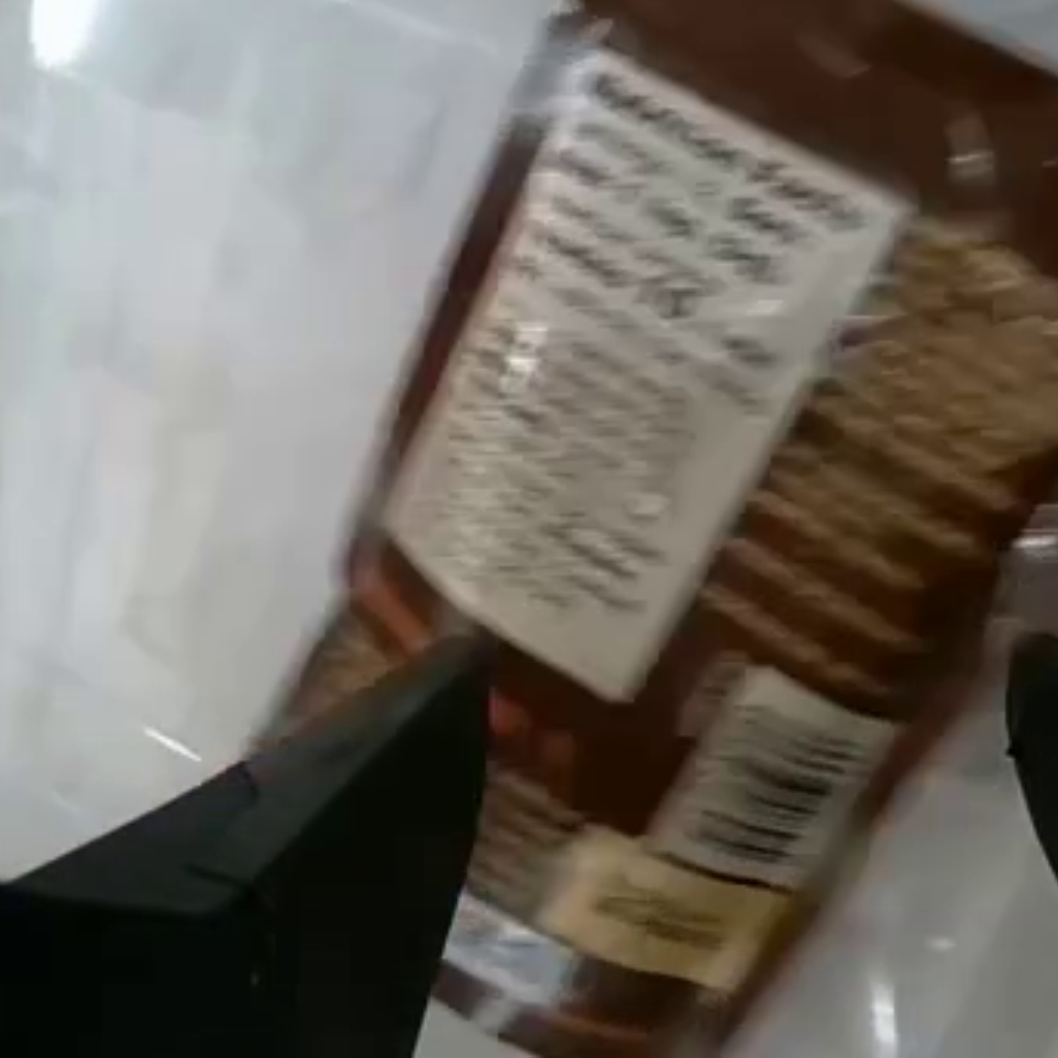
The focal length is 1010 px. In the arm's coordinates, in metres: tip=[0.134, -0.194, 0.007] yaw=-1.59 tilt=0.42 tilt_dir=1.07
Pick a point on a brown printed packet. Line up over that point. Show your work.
Brown printed packet: pixel (737, 502)
Going straight down, the gripper lands at: (782, 650)
Offset right in the image ≈ -0.006 m
Offset up in the image ≈ 0.017 m
Image right, in the arm's axes = (cos(yaw), sin(yaw)) = (cos(-1.59), sin(-1.59)) = (-0.019, -1.000)
Image up, in the arm's axes = (-sin(yaw), cos(yaw)) = (1.000, -0.019)
Move = offset right × image right + offset up × image up = -0.006 × (-0.019, -1.000) + 0.017 × (1.000, -0.019) = (0.017, 0.006) m
New position = tip + move = (0.134, -0.194) + (0.017, 0.006) = (0.151, -0.188) m
Length of the move = √(0.017² + 0.006²) = 0.018 m
Lined up before the move (within 0.02 m)? 0.018 < 0.02, so yes
